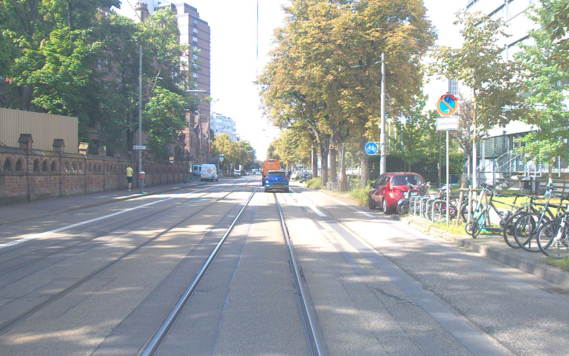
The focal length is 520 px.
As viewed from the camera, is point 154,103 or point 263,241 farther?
point 154,103

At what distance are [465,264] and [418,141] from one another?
105 feet

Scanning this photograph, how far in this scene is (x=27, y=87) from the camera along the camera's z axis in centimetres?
3827

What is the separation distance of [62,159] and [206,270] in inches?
830

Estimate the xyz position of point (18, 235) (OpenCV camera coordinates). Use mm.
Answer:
(-6258, 1286, 12266)

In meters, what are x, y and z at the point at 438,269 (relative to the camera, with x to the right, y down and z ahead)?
(2.44, 1.39, 8.32)

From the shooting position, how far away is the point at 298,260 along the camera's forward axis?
29.2 feet

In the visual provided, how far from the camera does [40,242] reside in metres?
11.3

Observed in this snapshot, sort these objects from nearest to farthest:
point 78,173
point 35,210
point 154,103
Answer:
point 35,210, point 78,173, point 154,103

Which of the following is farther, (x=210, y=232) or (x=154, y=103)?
(x=154, y=103)

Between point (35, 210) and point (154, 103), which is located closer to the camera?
point (35, 210)

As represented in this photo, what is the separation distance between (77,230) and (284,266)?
7.34 m

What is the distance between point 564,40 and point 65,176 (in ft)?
79.3

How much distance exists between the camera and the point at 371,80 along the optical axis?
2760 cm

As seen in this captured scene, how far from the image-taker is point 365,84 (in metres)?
26.5

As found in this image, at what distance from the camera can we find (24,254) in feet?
31.5

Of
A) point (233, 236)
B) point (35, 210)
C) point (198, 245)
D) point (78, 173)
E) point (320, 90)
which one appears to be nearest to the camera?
point (198, 245)

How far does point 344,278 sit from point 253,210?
12.9 meters

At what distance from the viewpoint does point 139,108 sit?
51946mm

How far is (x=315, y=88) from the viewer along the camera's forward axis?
35.2m

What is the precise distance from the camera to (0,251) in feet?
33.2

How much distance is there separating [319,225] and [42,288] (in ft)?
28.7

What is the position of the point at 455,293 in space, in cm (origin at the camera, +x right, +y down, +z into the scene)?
(220, 142, 673)
